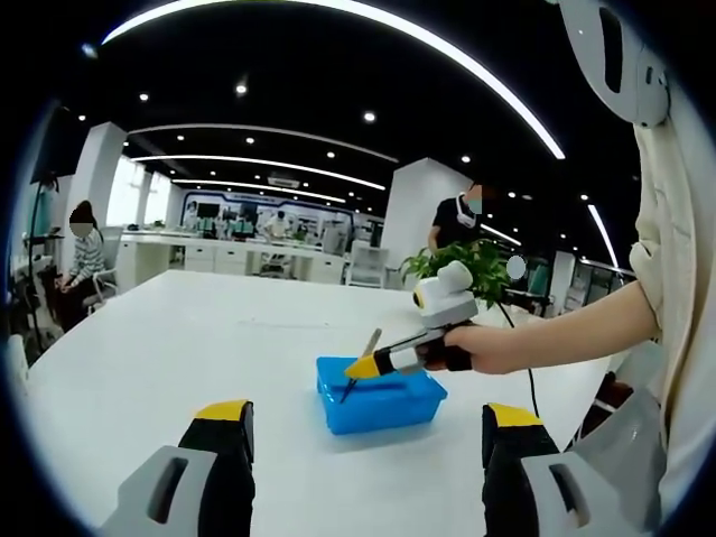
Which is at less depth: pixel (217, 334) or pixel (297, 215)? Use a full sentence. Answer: Of the two, pixel (217, 334) and pixel (297, 215), the one nearest the camera is pixel (217, 334).
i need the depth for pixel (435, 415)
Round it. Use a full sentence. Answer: The z-distance from the camera to pixel (435, 415) is 30 cm.
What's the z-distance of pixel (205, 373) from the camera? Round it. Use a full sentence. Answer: From where the picture was taken, pixel (205, 373) is about 29 cm away.
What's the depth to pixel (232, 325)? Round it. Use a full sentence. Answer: In this image, the depth of pixel (232, 325) is roughly 50 cm.
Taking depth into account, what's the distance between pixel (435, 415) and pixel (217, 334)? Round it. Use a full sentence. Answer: The 3D distance between pixel (435, 415) and pixel (217, 334) comes to 46 cm.
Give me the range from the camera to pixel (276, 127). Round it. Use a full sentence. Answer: In camera coordinates, pixel (276, 127) has a depth of 318 cm.
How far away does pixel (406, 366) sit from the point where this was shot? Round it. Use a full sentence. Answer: The range from the camera to pixel (406, 366) is 25 cm.
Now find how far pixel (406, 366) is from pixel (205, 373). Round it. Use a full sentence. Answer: Between pixel (205, 373) and pixel (406, 366), the distance is 31 cm.
